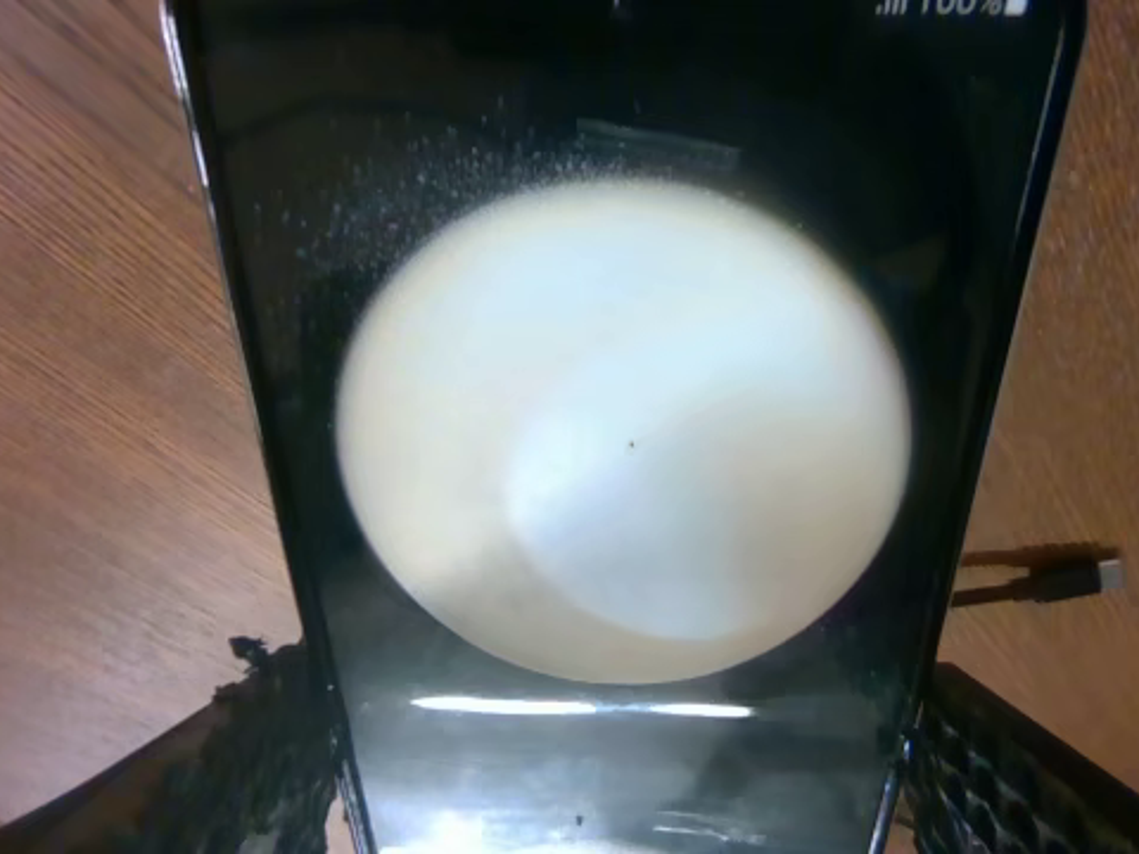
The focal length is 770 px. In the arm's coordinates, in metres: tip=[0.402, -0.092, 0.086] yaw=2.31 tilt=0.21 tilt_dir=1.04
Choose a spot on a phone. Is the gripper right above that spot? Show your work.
Phone: pixel (622, 451)
Going straight down, the gripper lands at: (627, 700)
Gap right in the image: about 0.000 m
Gap up in the image: about 0.038 m
Image right, in the arm's axes = (cos(yaw), sin(yaw)) = (cos(2.31), sin(2.31)) = (-0.674, 0.739)
Image up, in the arm's axes = (-sin(yaw), cos(yaw)) = (-0.739, -0.674)
Move = gap right * image right + gap up * image up = 0.000 * (-0.674, 0.739) + 0.038 * (-0.739, -0.674) = (-0.028, -0.026) m
Goal = tip + move = (0.402, -0.092) + (-0.028, -0.026) = (0.374, -0.118) m
Distance to move = sqrt((-0.028)^2 + (-0.026)^2) = 0.038 m
Lined up (within 0.02 m)? 0.038 >= 0.02, so no
